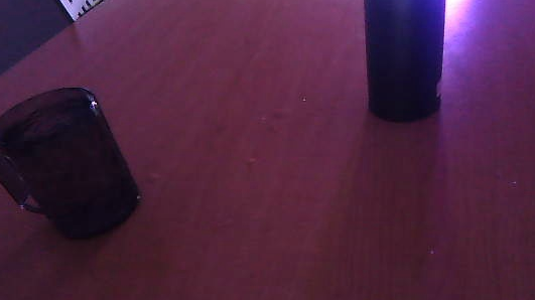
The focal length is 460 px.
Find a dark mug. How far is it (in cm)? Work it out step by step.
Position in the image: (65, 163)
Opposite edges: (17, 104), (118, 225)
Size in the image = √((118 − 17)² + (225 − 104)²) = 158 px
True size ≈ 12.5 cm
Depth = focal length × true size / size in the image = 460 × 12.5 / 158 = 36.4 cm
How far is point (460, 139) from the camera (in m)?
0.384
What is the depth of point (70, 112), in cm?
37.0
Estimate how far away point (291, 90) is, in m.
0.505
